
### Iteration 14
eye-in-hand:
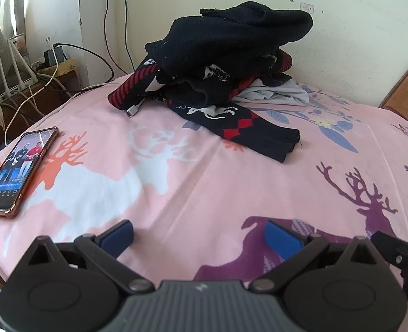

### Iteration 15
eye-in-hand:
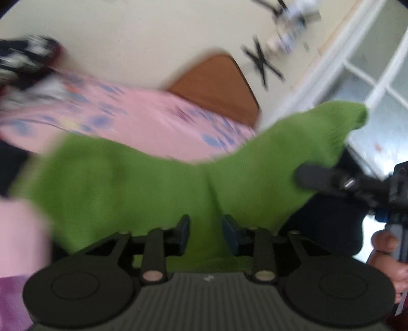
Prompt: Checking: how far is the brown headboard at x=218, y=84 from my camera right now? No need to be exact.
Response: It's roughly 20 in from the lens.

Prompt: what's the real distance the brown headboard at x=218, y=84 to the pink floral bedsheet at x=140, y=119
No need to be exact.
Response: Looks like 12 in.

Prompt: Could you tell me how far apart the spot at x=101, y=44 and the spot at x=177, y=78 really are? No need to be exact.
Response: Looks like 9 in.

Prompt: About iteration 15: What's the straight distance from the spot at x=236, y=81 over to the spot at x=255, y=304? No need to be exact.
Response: Straight line: 23 in.

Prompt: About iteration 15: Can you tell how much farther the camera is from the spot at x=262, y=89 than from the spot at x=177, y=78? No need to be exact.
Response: 6 in.

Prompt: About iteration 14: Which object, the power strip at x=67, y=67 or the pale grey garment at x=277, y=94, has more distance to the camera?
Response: The power strip lies farther out.

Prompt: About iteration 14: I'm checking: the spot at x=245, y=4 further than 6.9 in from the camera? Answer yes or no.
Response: yes

